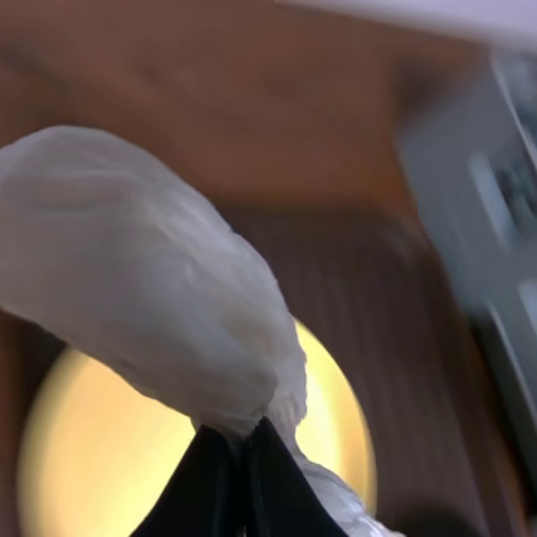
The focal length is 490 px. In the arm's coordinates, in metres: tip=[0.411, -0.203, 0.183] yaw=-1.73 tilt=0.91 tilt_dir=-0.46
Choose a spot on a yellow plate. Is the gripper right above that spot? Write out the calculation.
Yellow plate: at (109, 439)
Where the gripper would land: (225, 440)
Error right in the picture ≈ 0.004 m
Error up in the picture ≈ 0.010 m
Picture right, in the arm's axes = (cos(yaw), sin(yaw)) = (cos(-1.73), sin(-1.73)) = (-0.159, -0.987)
Picture up, in the arm's axes = (-sin(yaw), cos(yaw)) = (0.987, -0.159)
Move = error right × picture right + error up × picture up = 0.004 × (-0.159, -0.987) + 0.010 × (0.987, -0.159) = (0.009, -0.006) m
New position = tip + move = (0.411, -0.203) + (0.009, -0.006) = (0.420, -0.209) m
Distance to move = √(0.009² + (-0.006)²) = 0.011 m
Lined up (within 0.02 m)? 0.011 < 0.02, so yes
